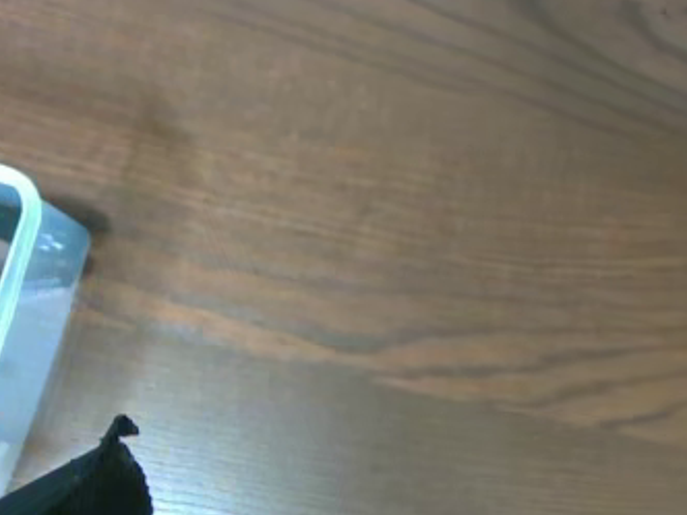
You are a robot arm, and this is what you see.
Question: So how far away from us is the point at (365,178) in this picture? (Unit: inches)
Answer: 16.7 in

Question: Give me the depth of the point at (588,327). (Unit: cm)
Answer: 40.7 cm

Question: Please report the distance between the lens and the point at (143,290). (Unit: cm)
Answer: 41.9 cm

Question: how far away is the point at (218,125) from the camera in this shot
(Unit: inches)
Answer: 17.0 in

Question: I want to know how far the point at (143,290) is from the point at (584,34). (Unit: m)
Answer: 0.326 m

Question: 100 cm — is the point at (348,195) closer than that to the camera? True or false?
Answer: true

